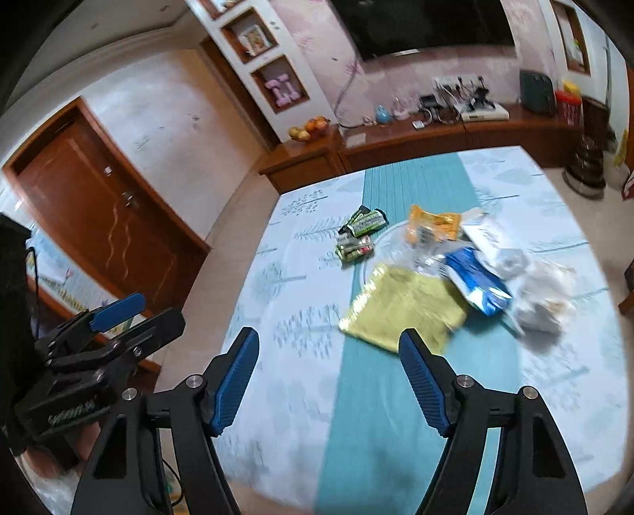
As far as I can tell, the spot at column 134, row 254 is 1.74 metres from the camera.
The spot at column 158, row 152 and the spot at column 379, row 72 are 2.16 metres apart.
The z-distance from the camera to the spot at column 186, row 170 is 2.16 metres.
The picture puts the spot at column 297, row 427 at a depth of 0.28 metres.
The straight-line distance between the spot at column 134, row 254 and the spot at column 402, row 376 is 2.41 metres.
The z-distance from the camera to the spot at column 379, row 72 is 1.33 metres.
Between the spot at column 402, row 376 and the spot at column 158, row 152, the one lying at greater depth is the spot at column 158, row 152.
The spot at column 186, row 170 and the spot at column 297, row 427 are 2.72 metres apart.
